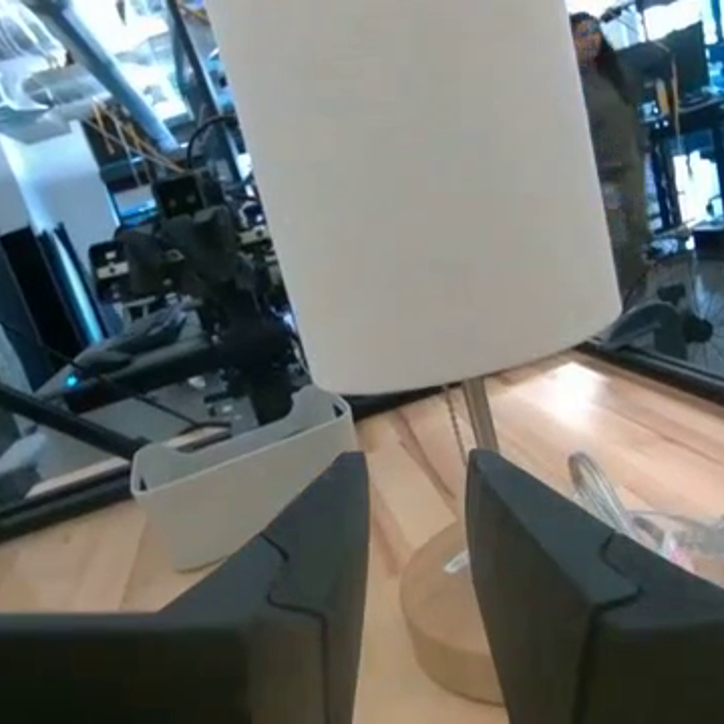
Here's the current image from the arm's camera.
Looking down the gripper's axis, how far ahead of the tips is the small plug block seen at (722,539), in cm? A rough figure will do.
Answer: 21 centimetres.
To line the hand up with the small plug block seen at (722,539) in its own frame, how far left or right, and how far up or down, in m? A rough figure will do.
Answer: Right: 0.19 metres, then down: 0.16 metres.
